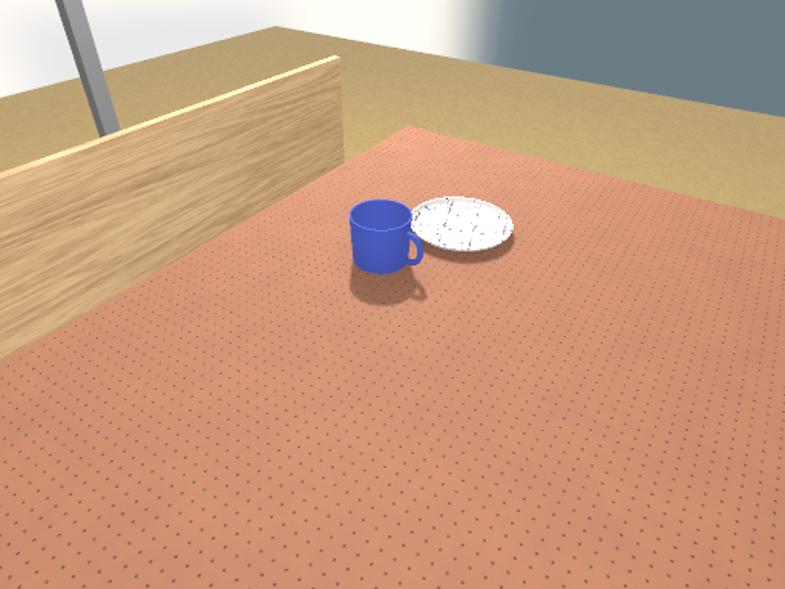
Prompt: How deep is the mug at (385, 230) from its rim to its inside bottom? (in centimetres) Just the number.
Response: 8.0

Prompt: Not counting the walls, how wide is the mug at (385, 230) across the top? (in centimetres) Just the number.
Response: 9.4

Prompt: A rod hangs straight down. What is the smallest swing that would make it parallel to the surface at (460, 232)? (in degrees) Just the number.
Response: 90

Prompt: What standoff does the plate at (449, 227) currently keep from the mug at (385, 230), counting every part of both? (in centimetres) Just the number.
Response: 3.0

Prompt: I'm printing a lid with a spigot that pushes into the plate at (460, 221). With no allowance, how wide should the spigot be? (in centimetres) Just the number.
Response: 17.7

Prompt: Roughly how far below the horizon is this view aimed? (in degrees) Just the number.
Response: 38

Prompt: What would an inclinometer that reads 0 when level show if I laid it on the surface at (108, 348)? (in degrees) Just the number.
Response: 0

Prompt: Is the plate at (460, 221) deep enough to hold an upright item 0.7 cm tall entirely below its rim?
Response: yes

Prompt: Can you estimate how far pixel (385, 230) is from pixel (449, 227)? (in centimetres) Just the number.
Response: 20.0

